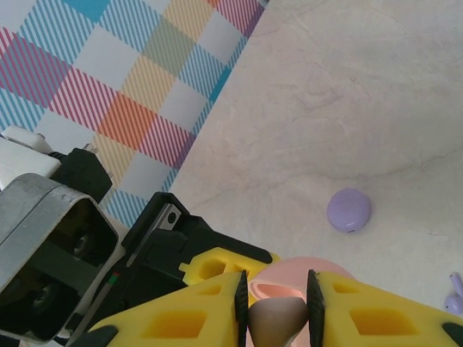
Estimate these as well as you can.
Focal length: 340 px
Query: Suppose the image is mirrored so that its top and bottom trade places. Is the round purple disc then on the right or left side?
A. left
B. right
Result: B. right
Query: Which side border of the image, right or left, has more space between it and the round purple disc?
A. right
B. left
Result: B. left
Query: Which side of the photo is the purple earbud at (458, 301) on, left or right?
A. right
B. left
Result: A. right
